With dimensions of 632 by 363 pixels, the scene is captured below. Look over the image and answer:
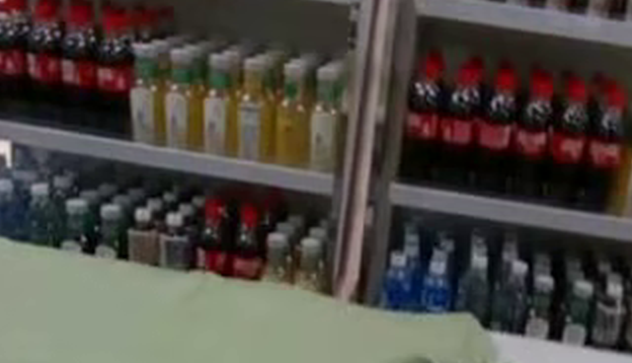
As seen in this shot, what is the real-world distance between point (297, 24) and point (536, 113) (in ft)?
2.075

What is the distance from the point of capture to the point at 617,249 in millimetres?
1414

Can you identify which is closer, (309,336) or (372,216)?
(309,336)

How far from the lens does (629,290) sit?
49.93 inches

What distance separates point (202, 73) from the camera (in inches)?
54.83

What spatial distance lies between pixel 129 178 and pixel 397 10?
0.801 meters

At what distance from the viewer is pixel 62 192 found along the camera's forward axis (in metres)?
1.535

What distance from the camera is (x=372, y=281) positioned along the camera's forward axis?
4.338ft

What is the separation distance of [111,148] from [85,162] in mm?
311

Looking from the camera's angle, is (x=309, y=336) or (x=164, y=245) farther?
(x=164, y=245)

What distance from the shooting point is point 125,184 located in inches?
64.04

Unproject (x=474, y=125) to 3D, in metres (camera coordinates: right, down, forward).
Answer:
(0.307, -0.109, 1.249)

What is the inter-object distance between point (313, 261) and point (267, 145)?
250mm

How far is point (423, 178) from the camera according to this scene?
129.1 cm

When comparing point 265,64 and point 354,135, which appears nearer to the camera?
point 354,135

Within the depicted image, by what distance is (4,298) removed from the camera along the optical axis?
1.852ft

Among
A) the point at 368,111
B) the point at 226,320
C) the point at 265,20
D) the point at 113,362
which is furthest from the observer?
the point at 265,20

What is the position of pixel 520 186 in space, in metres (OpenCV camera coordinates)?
(0.401, 0.008, 1.247)

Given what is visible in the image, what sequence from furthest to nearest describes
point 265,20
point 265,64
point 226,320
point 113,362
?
point 265,20, point 265,64, point 226,320, point 113,362

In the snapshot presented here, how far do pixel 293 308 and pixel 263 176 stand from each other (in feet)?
2.519

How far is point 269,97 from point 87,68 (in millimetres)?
358

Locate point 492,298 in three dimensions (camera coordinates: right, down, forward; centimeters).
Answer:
(36.0, 23.9, 128.7)

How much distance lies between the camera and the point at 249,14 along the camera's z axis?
5.290 feet
